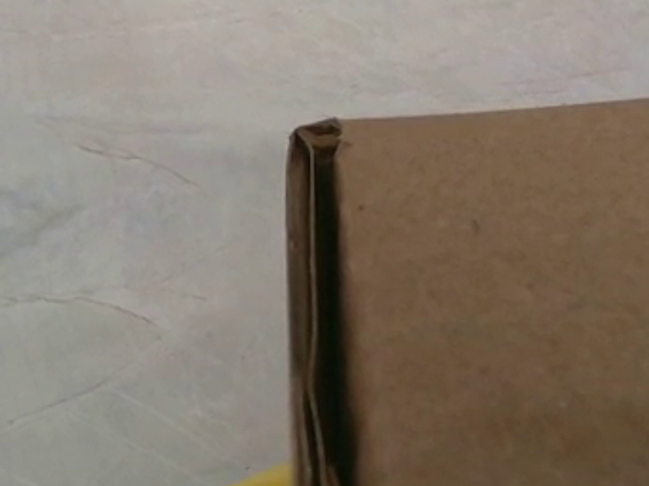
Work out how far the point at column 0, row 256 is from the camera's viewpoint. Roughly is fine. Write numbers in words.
twenty-five centimetres
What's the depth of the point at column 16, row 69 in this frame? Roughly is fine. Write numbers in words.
thirty centimetres
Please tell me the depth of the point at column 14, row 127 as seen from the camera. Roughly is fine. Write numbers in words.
twenty-eight centimetres
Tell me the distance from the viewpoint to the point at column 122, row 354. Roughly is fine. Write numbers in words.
twenty-three centimetres
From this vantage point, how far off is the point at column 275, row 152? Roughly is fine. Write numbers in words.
twenty-seven centimetres
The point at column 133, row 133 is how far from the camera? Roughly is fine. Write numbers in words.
twenty-eight centimetres
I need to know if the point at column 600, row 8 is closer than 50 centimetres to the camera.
yes
